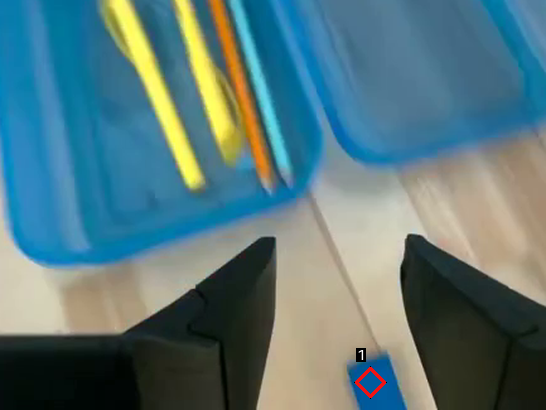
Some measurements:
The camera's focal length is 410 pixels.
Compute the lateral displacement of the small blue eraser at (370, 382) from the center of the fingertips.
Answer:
Right 1.9 cm.
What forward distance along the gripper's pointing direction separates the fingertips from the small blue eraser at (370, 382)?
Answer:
Approx. 4.1 cm.
